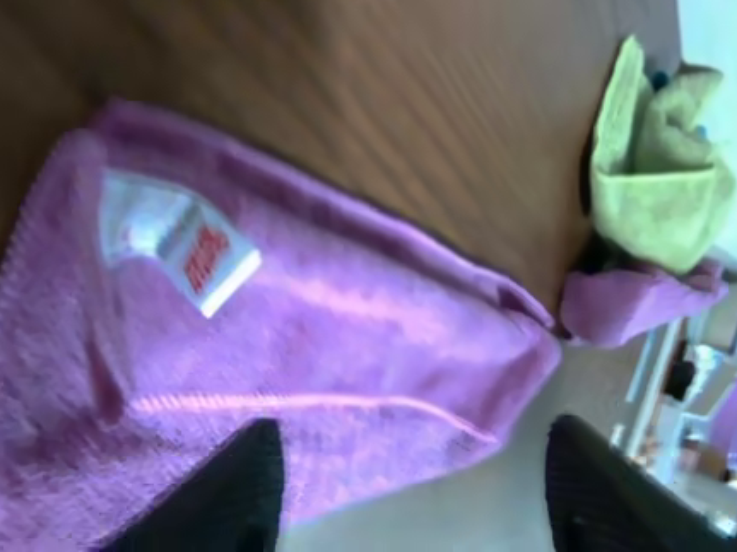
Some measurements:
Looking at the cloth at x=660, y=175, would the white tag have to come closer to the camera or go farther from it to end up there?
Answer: farther
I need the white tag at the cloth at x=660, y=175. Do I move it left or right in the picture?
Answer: right
